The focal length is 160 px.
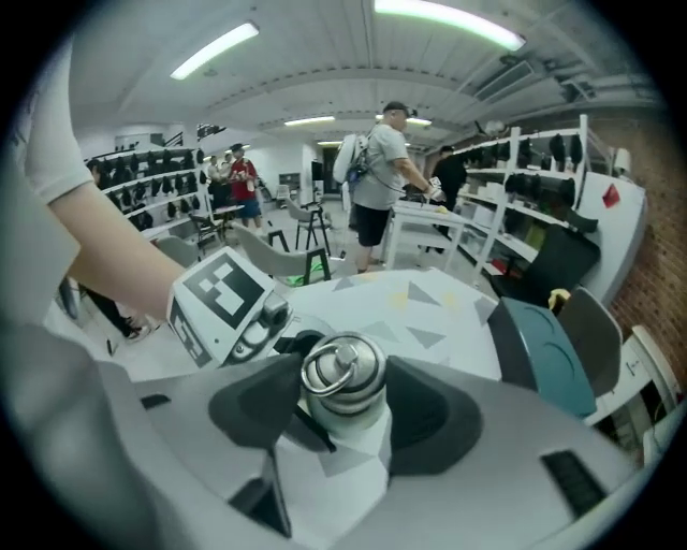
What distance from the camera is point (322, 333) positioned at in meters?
0.18

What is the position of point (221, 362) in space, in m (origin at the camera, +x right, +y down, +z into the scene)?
(-0.083, 0.058, 0.083)

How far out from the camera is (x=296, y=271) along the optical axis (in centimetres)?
77.1

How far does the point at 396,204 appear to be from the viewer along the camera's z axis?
1322 millimetres

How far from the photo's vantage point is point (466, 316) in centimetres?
30.4

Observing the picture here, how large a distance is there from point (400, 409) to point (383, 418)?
139 millimetres

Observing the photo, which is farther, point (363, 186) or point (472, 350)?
point (363, 186)

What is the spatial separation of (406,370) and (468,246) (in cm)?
295.7

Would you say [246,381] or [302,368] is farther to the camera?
[302,368]

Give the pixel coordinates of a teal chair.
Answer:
[542,349]

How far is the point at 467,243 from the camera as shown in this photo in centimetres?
226.3

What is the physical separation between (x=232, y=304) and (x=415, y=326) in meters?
0.30

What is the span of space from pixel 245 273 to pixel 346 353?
11.2 cm

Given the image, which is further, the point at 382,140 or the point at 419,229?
the point at 419,229

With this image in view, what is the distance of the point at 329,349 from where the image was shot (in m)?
0.10

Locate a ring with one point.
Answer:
[341,371]

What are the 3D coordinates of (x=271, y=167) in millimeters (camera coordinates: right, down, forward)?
(-2320, -3332, 4129)

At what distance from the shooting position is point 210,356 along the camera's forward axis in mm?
81

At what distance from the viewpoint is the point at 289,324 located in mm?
166
